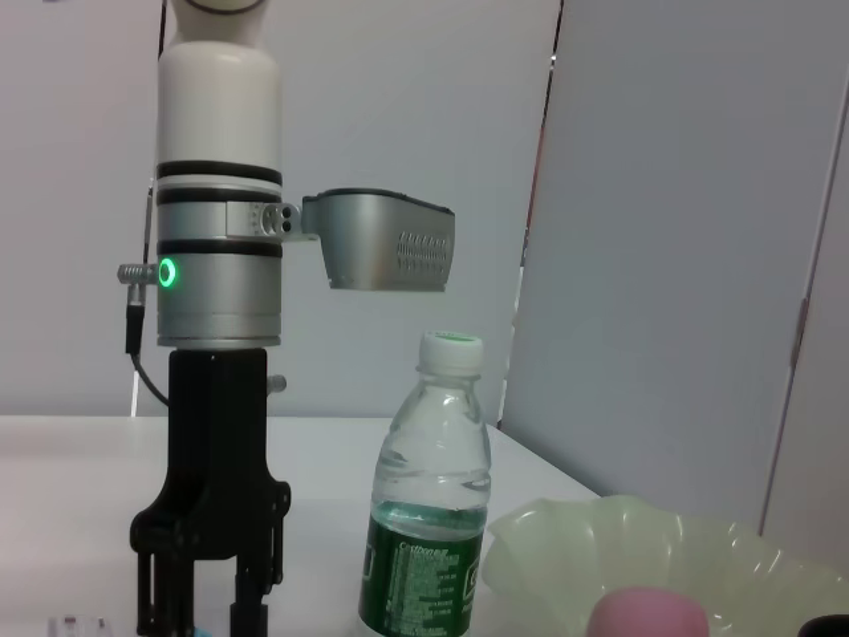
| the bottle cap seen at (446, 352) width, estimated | 20 mm. |
